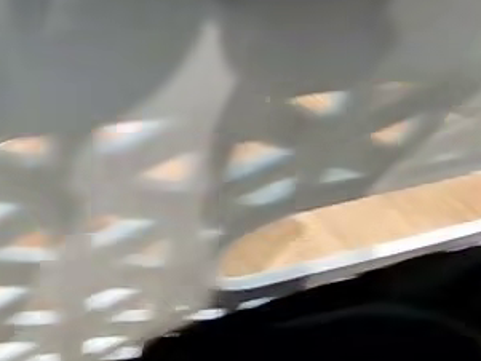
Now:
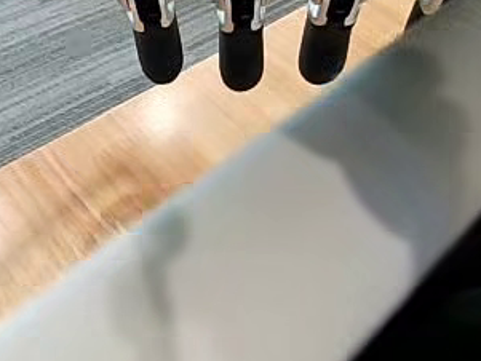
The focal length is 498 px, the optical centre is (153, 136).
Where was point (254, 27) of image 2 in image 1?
moved
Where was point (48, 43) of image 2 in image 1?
hidden
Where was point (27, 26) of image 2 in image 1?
out of view
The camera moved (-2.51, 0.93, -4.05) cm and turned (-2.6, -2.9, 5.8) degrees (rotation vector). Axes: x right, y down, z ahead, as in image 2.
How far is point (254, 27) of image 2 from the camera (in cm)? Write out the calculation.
In image 1: it moved, so can't triangulate
Depth ≈ 12.7 cm
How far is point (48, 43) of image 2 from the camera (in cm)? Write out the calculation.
In image 1: hidden, so can't triangulate
Depth ≈ 85.2 cm
